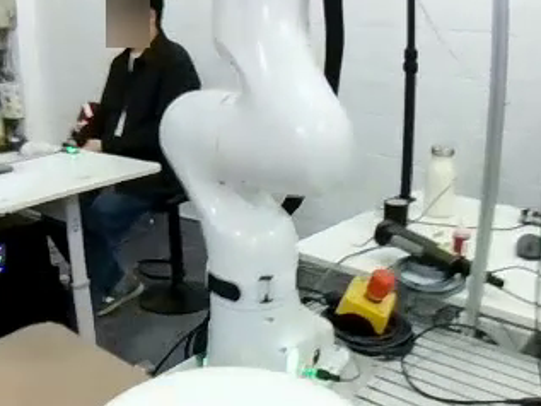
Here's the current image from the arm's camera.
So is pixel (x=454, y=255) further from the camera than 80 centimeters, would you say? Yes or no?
yes

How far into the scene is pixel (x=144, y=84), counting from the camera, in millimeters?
2409 millimeters

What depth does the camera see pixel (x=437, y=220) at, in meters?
1.338 meters

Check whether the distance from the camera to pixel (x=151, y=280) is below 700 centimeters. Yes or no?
yes

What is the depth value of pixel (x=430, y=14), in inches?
100.2 inches

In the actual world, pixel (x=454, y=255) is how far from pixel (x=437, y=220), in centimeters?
32.5 centimeters

